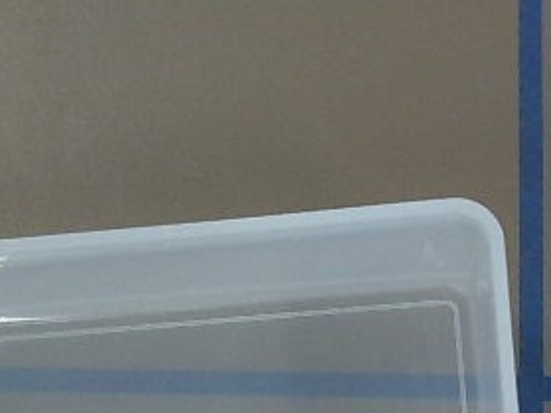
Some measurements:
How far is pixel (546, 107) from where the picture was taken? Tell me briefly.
I'd say 14.8 inches.
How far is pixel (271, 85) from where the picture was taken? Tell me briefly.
I'd say 15.9 inches.
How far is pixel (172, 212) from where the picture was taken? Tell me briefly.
I'd say 15.7 inches.
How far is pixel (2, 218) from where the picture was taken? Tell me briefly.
I'd say 16.3 inches.
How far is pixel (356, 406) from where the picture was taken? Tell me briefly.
I'd say 14.3 inches.
